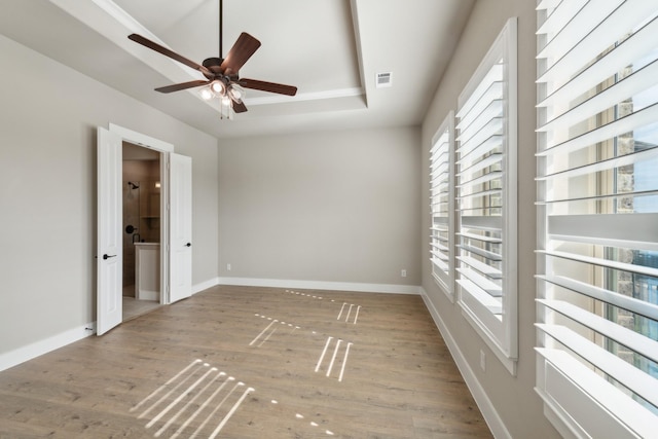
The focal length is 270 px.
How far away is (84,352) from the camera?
2717 millimetres

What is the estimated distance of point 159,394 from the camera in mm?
2086

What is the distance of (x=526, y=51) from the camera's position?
129 cm

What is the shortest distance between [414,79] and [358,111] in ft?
3.57

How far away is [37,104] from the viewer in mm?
2668

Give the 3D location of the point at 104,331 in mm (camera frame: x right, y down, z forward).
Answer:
(-2573, 1284, 3121)

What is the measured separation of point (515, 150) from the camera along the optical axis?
54.0 inches

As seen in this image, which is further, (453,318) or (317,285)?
(317,285)

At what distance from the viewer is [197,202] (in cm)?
496

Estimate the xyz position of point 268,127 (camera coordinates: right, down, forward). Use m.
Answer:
(-1.05, -1.59, 4.74)

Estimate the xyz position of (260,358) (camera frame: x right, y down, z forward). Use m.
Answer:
(-0.66, 1.34, 2.62)

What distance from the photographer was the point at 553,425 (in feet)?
3.51

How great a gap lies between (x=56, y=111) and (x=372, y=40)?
10.7 feet

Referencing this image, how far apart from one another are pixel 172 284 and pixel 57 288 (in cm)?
149

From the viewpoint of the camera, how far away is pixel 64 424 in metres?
1.80

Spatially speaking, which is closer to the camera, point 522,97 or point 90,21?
point 522,97

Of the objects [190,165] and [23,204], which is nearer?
[23,204]

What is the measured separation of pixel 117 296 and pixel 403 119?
185 inches

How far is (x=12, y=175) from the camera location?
8.18 ft

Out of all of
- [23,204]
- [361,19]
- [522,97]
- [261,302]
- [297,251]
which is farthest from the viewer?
[297,251]

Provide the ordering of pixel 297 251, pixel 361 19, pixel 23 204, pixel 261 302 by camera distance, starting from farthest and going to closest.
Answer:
pixel 297 251, pixel 261 302, pixel 23 204, pixel 361 19

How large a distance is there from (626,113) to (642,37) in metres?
0.43

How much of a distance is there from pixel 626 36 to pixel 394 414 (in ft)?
7.43
